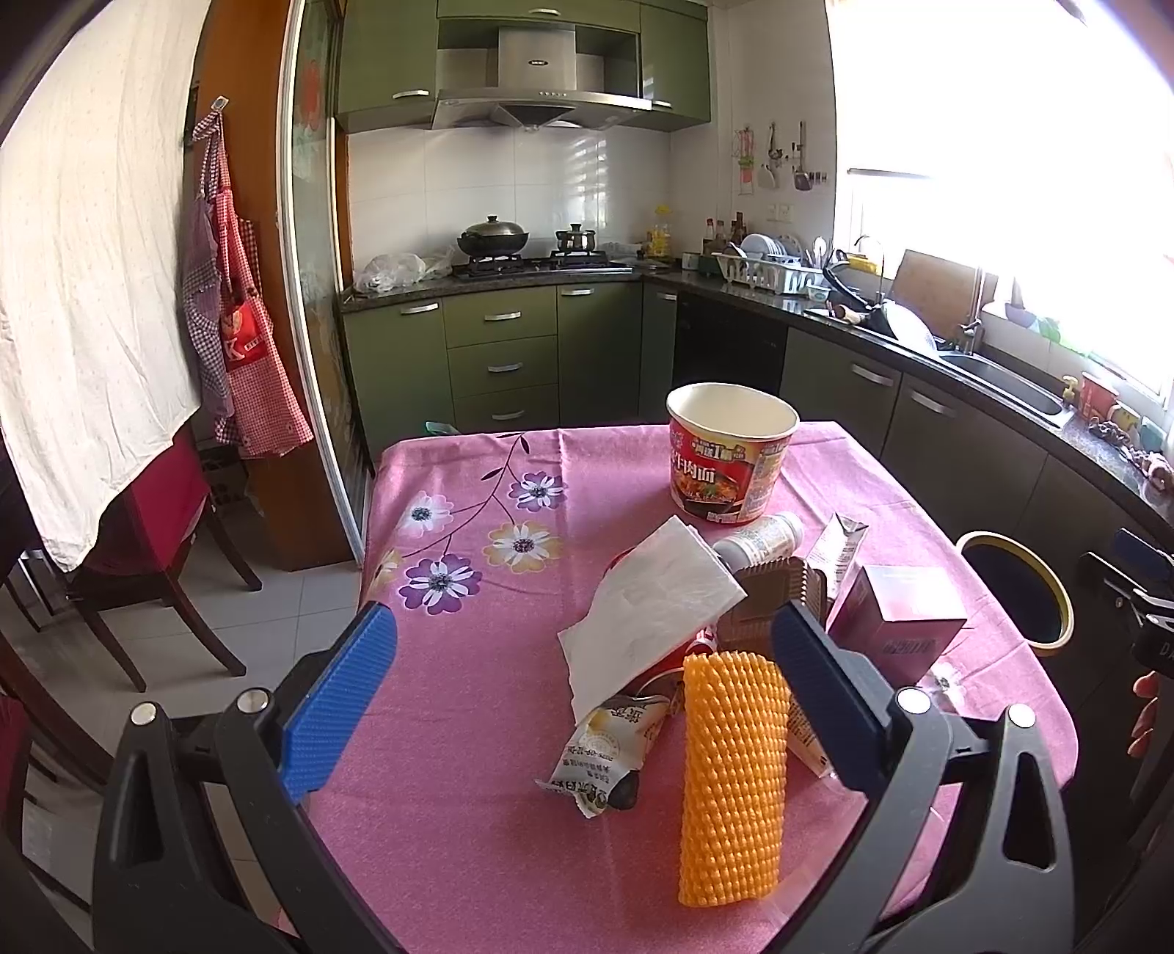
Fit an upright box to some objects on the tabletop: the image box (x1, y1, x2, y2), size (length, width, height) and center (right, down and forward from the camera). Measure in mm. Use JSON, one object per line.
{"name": "crumpled snack wrapper", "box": [536, 696, 672, 818], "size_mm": [76, 37, 46], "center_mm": [14, 157, 221]}

